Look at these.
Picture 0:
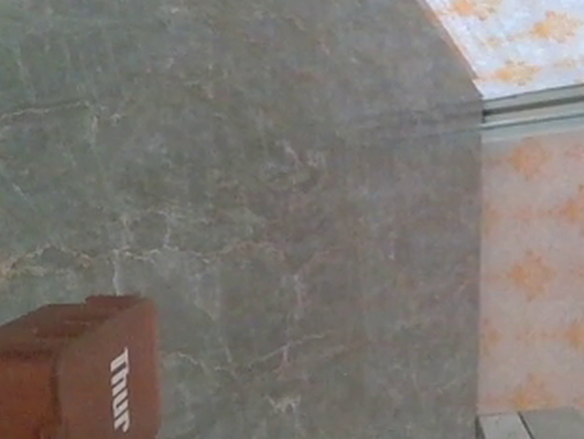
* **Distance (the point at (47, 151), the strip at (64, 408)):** 204 millimetres
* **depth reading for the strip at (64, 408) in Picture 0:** 113 millimetres
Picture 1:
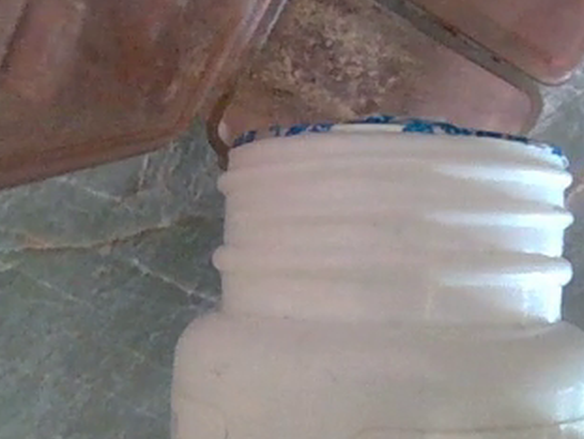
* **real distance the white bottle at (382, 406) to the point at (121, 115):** 71 millimetres
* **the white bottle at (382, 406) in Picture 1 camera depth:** 56 millimetres
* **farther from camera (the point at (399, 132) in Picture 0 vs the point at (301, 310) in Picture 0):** The point at (399, 132) in Picture 0
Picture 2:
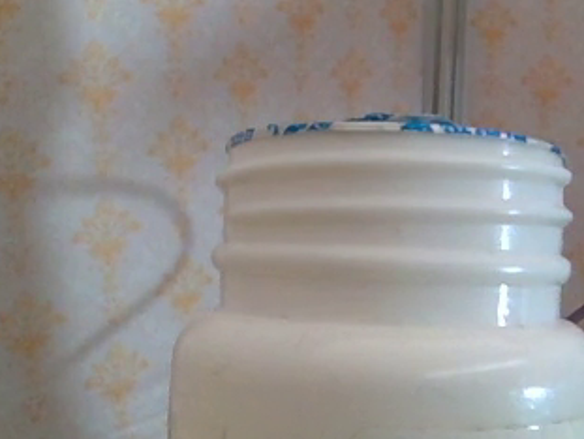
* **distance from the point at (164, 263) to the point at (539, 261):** 617 millimetres
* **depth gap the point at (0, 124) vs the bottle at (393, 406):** 499 millimetres
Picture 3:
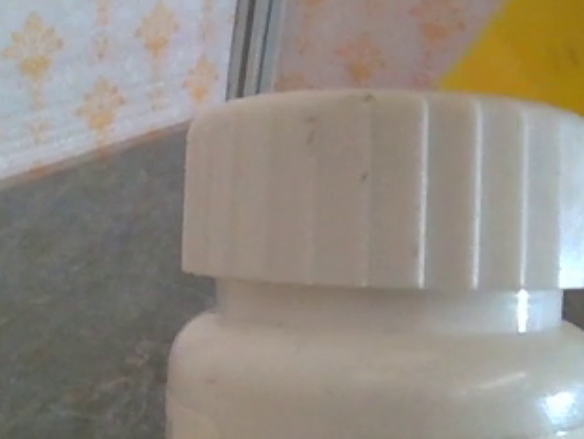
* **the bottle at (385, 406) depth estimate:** 54 millimetres
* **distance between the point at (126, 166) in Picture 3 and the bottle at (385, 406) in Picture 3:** 646 millimetres
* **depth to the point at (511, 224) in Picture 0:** 843 millimetres
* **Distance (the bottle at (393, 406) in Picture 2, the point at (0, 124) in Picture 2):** 549 millimetres
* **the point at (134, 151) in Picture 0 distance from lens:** 341 millimetres
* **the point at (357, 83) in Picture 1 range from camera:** 111 millimetres
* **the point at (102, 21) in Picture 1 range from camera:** 106 millimetres
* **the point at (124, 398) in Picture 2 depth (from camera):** 655 millimetres
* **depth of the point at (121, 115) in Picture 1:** 112 millimetres
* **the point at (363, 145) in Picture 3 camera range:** 56 millimetres
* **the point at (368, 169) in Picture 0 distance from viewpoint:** 548 millimetres
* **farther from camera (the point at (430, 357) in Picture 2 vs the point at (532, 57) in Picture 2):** The point at (532, 57) in Picture 2
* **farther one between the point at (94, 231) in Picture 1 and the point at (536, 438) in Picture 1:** The point at (94, 231) in Picture 1
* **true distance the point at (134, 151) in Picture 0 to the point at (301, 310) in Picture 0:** 158 millimetres
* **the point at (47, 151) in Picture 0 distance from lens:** 300 millimetres
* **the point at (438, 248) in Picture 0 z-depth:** 661 millimetres
